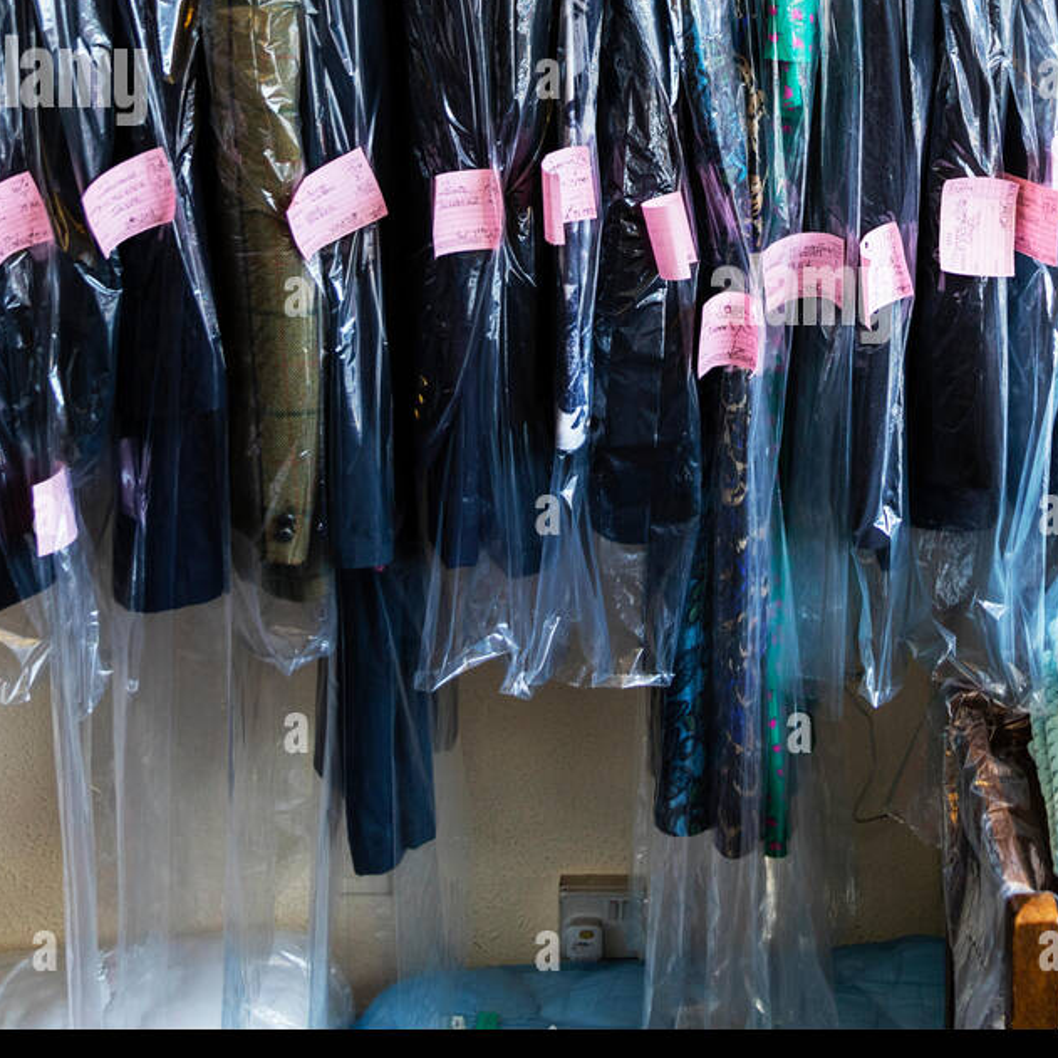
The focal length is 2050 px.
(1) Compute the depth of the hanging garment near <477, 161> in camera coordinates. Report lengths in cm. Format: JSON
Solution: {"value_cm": 198.0}
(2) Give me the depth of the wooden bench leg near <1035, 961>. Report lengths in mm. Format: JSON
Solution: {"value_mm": 1767}
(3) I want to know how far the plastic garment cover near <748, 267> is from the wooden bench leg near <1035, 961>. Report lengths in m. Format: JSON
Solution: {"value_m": 0.710}
